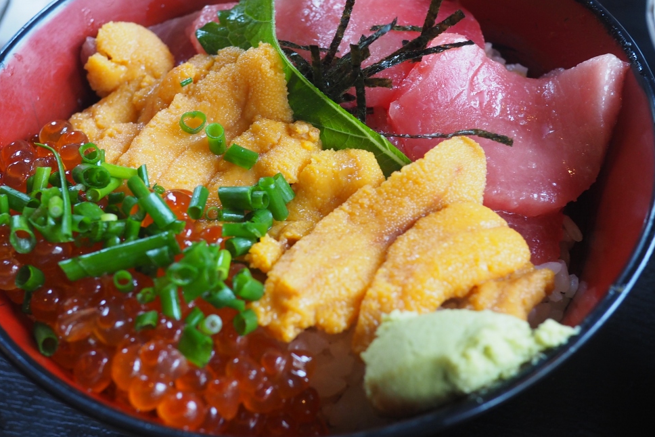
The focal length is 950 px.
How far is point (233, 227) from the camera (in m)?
0.200
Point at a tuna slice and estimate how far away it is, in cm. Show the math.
Position in the image: (366, 13)
Edge pixels: (155, 29), (483, 37)
Span in the image = √((483 - 155)² + (37 - 29)²) = 328 px
True span ≈ 8.3 cm
Distance from the camera = focal length × true span / span in the image = 950 × 8.3 / 328 = 24.0 cm
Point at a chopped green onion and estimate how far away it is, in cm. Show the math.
Position in the image: (112, 257)
Edge pixels: (64, 272), (168, 240)
Span in the image = √((168 - 64)² + (272 - 240)²) = 109 px
True span ≈ 2.2 cm
Distance from the camera = focal length × true span / span in the image = 950 × 2.2 / 109 = 19.2 cm
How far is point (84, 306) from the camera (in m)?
0.192
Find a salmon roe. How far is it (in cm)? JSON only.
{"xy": [148, 354], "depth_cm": 18.3}
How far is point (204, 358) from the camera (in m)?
0.184
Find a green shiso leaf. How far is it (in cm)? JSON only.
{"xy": [300, 90], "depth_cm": 22.1}
